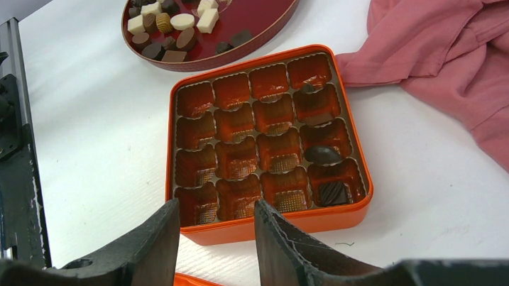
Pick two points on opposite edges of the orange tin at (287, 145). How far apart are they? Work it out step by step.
Real span ~ 18.3 cm
Opposite edges: (166, 176), (356, 129)
Apparent span = sqrt((356 - 166)**2 + (176 - 129)**2) = 196 px
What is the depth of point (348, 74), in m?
0.327
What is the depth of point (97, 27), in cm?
57.2
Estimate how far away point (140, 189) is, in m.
0.383
